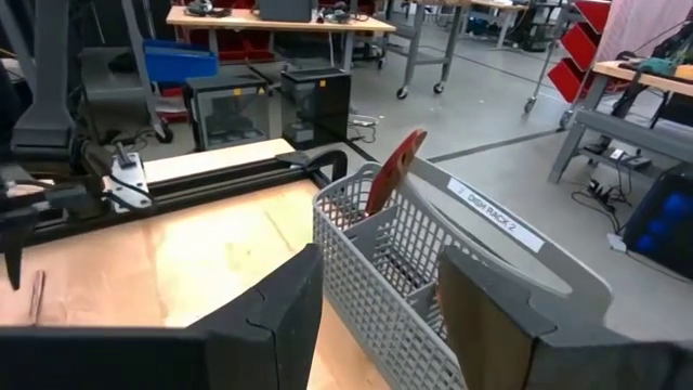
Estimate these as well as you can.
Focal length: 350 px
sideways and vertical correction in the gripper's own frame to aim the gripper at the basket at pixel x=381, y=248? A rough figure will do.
Right by 3 centimetres, then down by 16 centimetres.
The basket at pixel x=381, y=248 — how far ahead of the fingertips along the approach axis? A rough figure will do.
30 centimetres.
